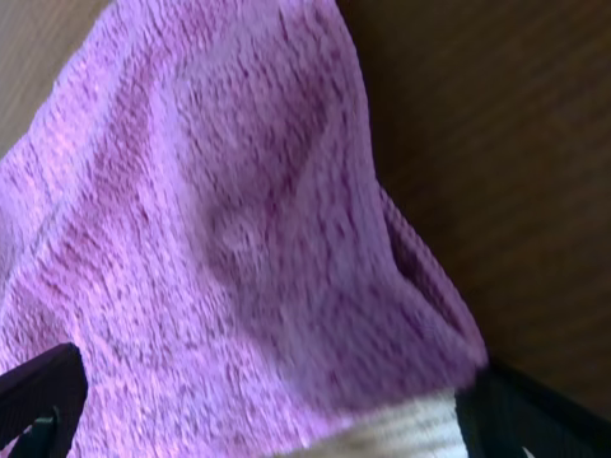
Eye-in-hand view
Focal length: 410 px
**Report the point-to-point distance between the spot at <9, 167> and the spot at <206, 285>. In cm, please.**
Somewhere around 13.7 cm.

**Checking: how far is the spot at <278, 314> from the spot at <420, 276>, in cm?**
Roughly 4.1 cm.

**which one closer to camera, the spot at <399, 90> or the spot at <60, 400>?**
The spot at <60, 400> is in front.

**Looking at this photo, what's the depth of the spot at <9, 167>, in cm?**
18.9 cm, roughly.

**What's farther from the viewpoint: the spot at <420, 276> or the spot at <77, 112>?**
The spot at <77, 112> is further.

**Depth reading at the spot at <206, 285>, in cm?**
13.0 cm or so.

